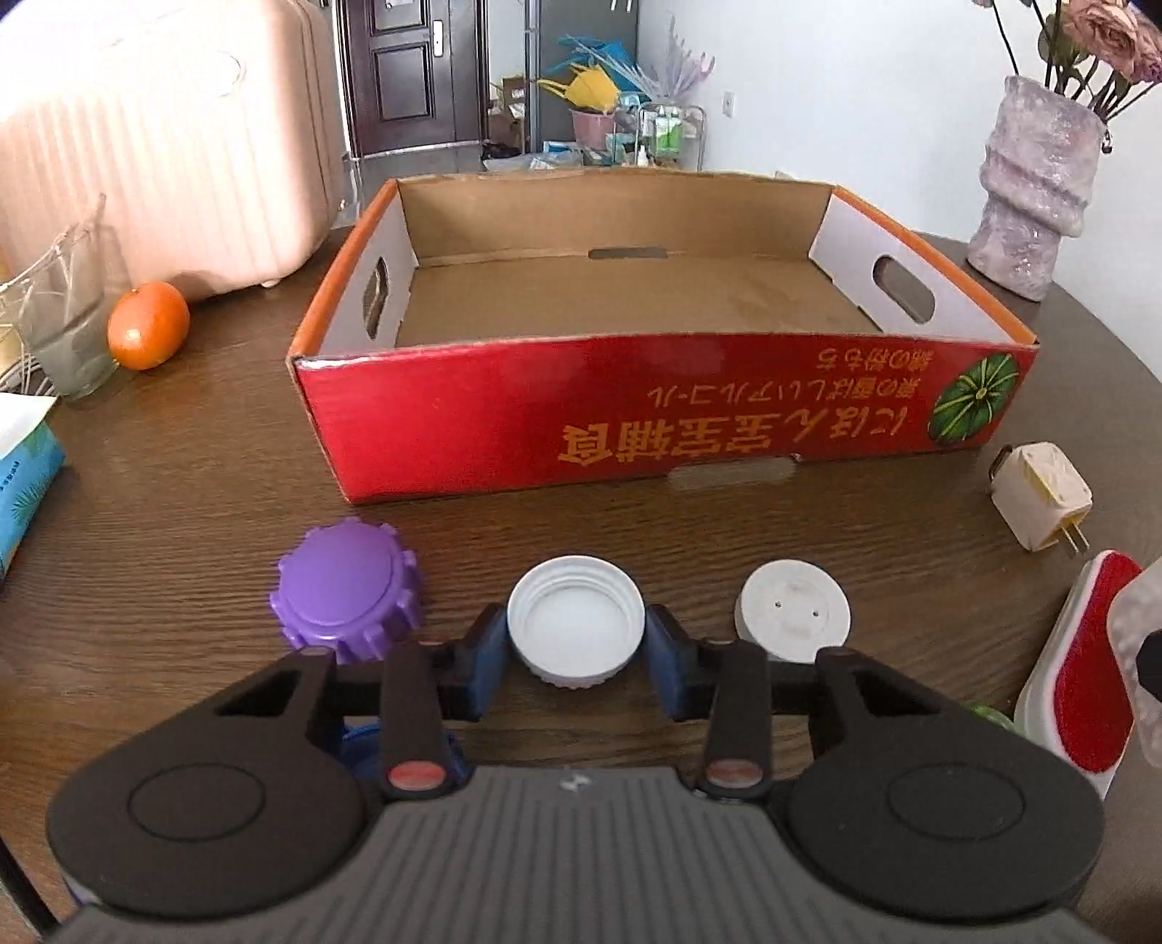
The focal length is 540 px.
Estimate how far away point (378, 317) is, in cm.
26.0
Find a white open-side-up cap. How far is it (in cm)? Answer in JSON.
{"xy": [576, 628], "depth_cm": 15.1}
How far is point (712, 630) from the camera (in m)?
0.174
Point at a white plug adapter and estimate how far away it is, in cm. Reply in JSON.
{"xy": [1040, 505], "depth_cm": 18.3}
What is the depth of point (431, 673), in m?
0.088
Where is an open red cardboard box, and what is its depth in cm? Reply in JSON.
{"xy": [652, 414], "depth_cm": 19.1}
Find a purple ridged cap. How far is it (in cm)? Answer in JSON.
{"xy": [347, 593], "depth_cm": 16.1}
